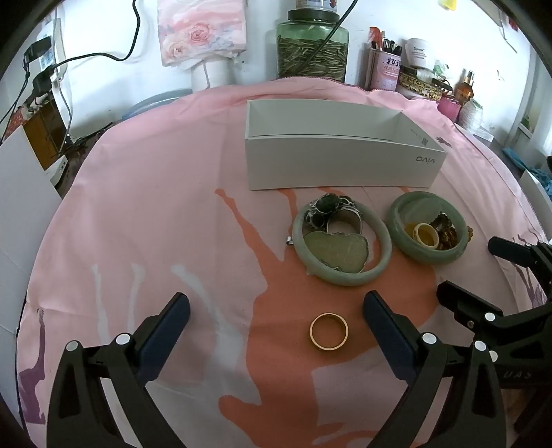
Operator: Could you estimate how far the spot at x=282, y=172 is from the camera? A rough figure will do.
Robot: approximately 16cm
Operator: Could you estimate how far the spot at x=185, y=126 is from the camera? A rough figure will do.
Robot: approximately 24cm
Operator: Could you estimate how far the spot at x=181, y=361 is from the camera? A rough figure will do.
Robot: approximately 9cm
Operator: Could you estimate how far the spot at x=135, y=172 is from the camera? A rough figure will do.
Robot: approximately 19cm
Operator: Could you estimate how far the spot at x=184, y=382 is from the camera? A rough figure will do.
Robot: approximately 8cm
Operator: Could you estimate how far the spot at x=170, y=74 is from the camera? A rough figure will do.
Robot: approximately 29cm
